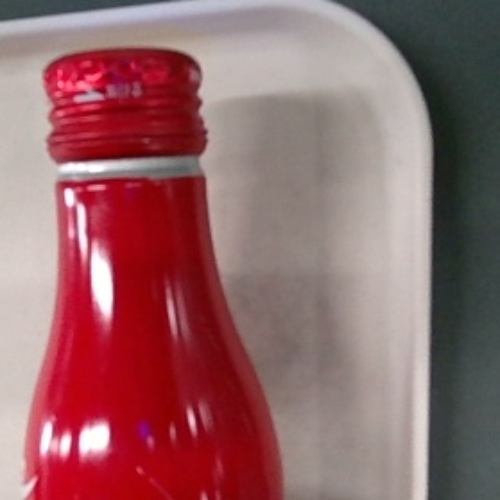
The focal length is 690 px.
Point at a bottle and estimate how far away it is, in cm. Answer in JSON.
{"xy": [153, 479], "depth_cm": 10.4}
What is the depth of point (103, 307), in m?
0.107
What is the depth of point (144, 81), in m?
0.104
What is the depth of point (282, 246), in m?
0.162
